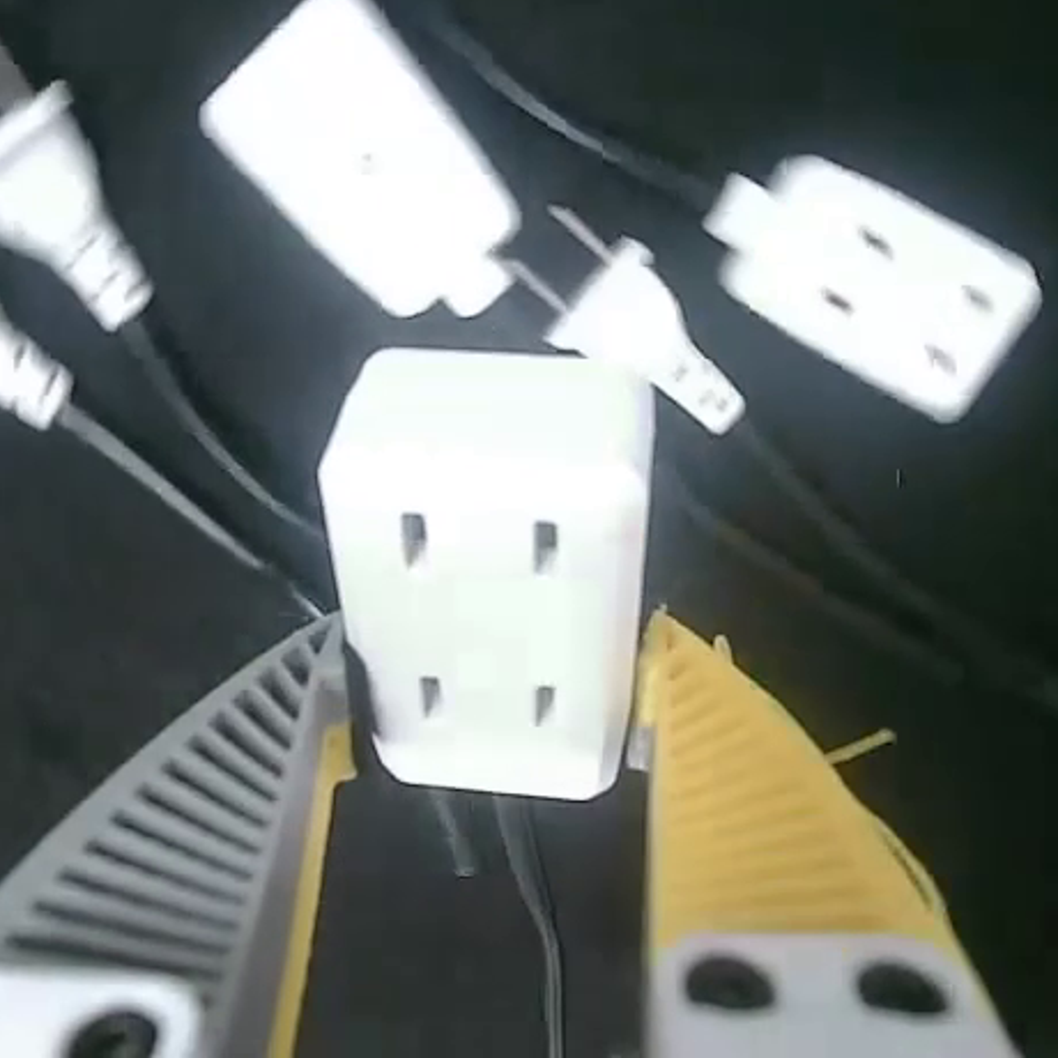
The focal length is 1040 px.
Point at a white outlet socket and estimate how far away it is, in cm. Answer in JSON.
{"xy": [877, 288], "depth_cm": 18.5}
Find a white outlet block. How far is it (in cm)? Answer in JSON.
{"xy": [486, 587], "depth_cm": 11.3}
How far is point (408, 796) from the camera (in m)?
0.235
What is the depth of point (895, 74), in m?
0.180
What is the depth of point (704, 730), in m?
0.110
